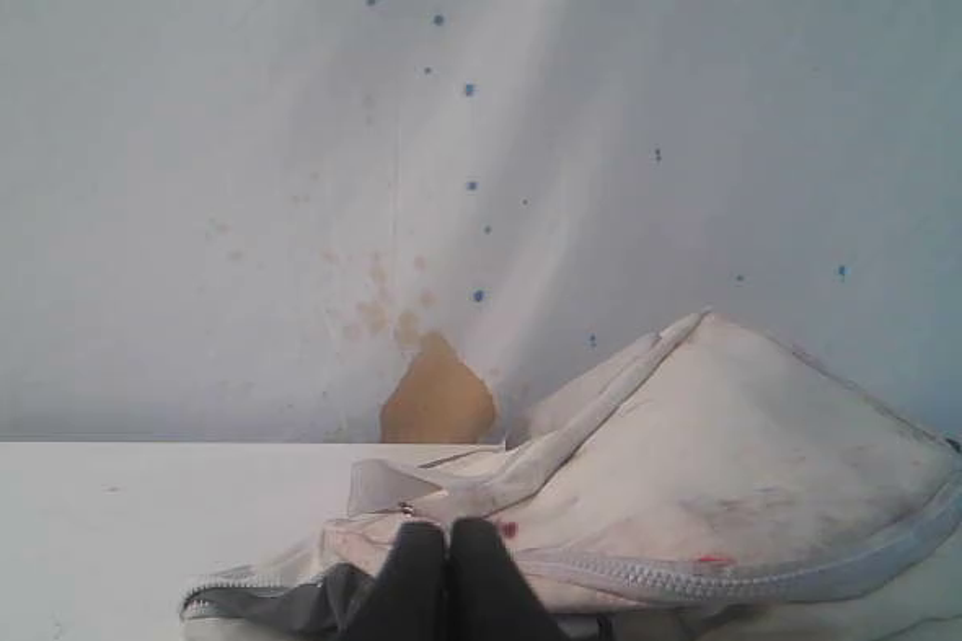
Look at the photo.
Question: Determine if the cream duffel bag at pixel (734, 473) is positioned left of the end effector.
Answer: no

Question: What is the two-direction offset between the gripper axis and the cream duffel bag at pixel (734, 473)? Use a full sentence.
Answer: It's 13.5 centimetres right and 11.0 centimetres down in the gripper's frame.

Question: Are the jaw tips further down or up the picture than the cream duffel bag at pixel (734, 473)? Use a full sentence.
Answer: The jaw tips are further down in the picture.

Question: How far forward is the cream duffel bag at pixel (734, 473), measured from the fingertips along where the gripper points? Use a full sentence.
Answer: In the pointing direction, the distance still to close between the jaws and the cream duffel bag at pixel (734, 473) is 22.8 centimetres.

